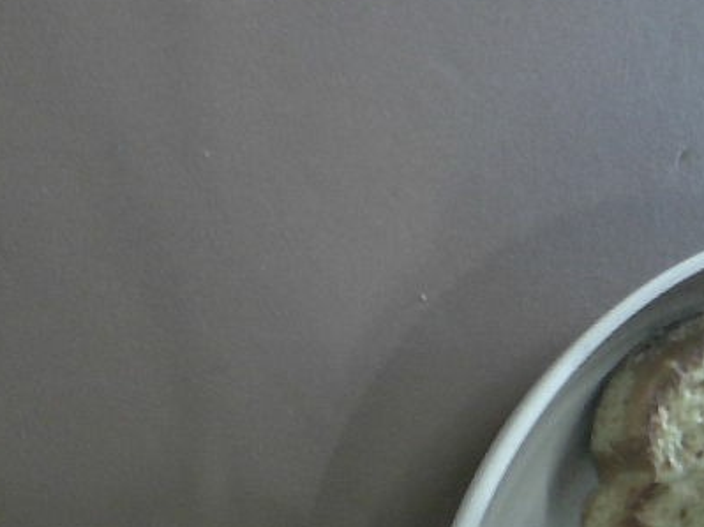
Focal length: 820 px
Q1. Estimate the real-world distance between pixel x=145, y=14 and pixel x=219, y=212. Use cm. Return JSON.
A1. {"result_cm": 3.8}

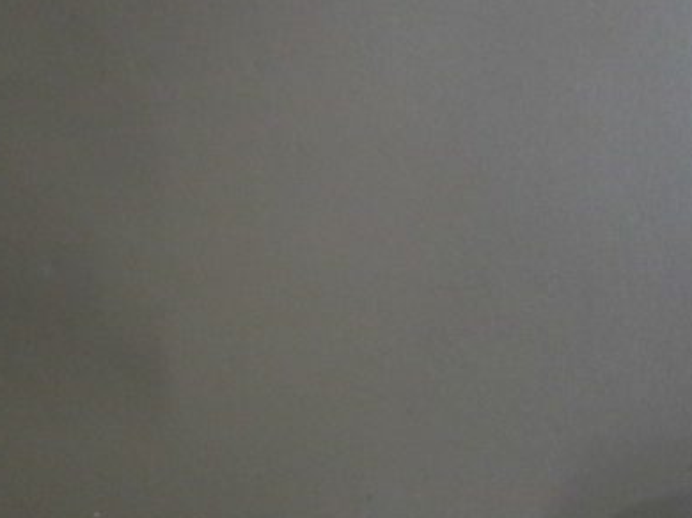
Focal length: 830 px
Q2. Estimate the real-world distance between pixel x=114, y=311 and pixel x=637, y=421. Use cm. Return JSON.
A2. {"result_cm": 19.3}

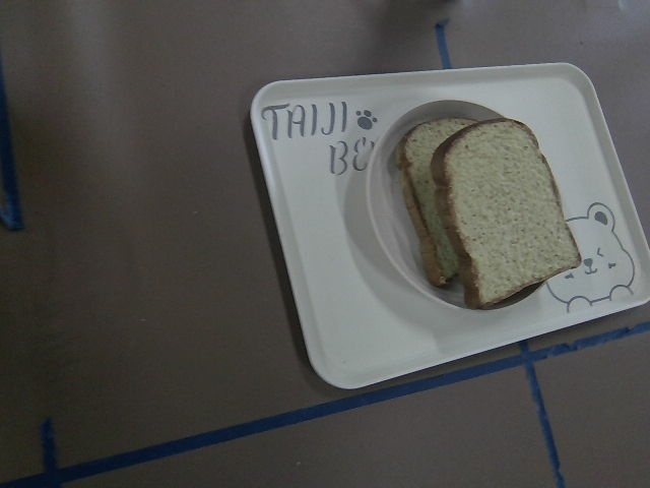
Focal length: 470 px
Q3. Estimate the real-world distance between pixel x=218, y=267 and pixel x=410, y=429. Use cm. Return JSON.
A3. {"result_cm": 20.0}

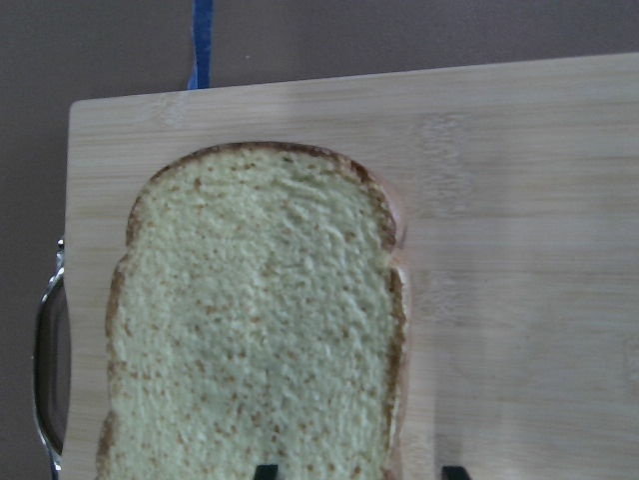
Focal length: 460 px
Q4. Estimate the real-world distance between pixel x=184, y=91 and pixel x=238, y=293. Use cm. Return JSON.
A4. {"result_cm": 9.4}

